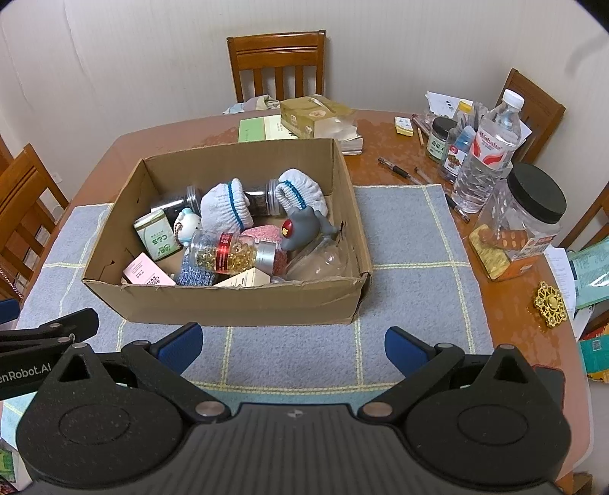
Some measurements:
Checking: how far is the grey shark toy at (305, 226) from my camera right now, in cm?
32.4
Give me the depth of the black-lidded plastic jar at (522, 216). Use cm.
25.7
How far is it from the black-lidded plastic jar at (522, 216) over to the surface at (100, 68), in cm?
157.7
Need to know the nearer one: the open cardboard box at (228, 303) or the surface at (375, 252).
open cardboard box at (228, 303)
I want to know how far the pink box at (147, 270) is from the green carton at (157, 235). Use cm.
6.5
